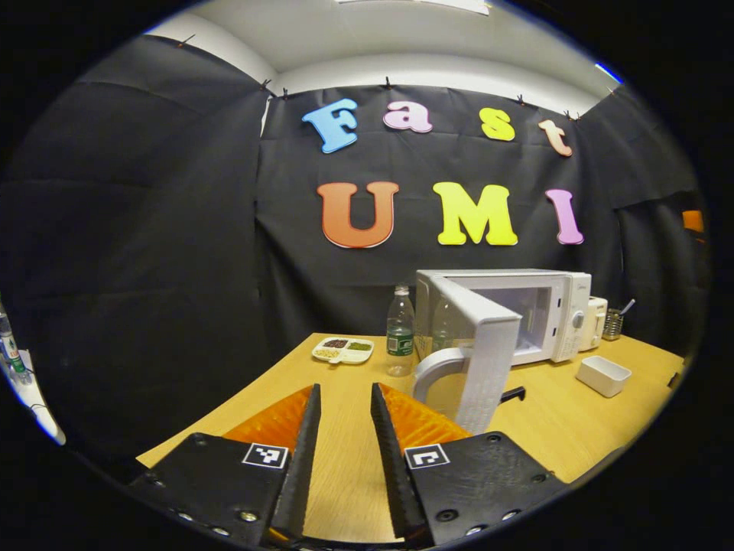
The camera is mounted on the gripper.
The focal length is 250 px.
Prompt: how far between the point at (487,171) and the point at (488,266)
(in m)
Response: 0.448 m

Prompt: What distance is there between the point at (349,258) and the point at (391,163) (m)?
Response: 0.462 m

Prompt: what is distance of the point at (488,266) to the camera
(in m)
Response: 0.839 m

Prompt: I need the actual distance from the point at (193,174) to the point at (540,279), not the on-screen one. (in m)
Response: 0.994 m

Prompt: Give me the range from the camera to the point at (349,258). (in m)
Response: 0.858 m

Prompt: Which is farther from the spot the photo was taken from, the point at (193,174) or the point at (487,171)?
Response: the point at (487,171)

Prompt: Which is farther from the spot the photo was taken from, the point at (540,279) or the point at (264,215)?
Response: the point at (264,215)

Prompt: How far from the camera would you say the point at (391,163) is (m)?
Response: 0.870 m

